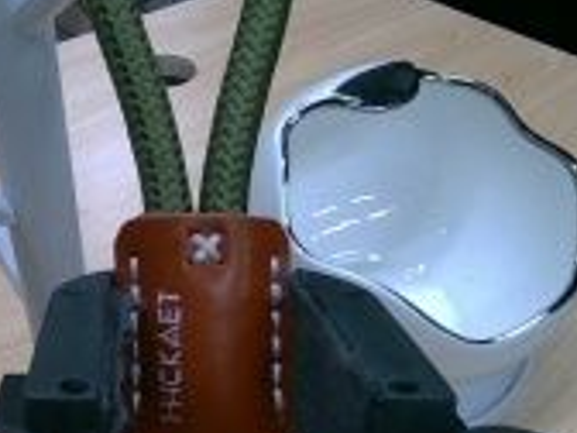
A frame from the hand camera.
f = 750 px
Need depth of the spot at pixel column 242, row 163 from the camera.
A: 7 centimetres
B: 3 centimetres
C: 4 centimetres
D: 10 centimetres
=> D: 10 centimetres
Can you tell how far the spot at pixel column 451, row 207 is from the camera?
A: 53 centimetres
B: 36 centimetres
C: 77 centimetres
=> B: 36 centimetres
How far is the spot at pixel column 238, row 176 from where the picture was taken?
A: 18 centimetres
B: 10 centimetres
C: 33 centimetres
D: 5 centimetres
=> B: 10 centimetres
Verify: the spot at pixel column 204, row 36 has smaller depth from the camera than the spot at pixel column 472, row 235.
A: Yes
B: No
=> B: No
How much more distant from the viewpoint is the spot at pixel column 465, row 317 than the spot at pixel column 145, row 235?
A: 25 centimetres
B: 191 centimetres
C: 49 centimetres
D: 97 centimetres
=> A: 25 centimetres
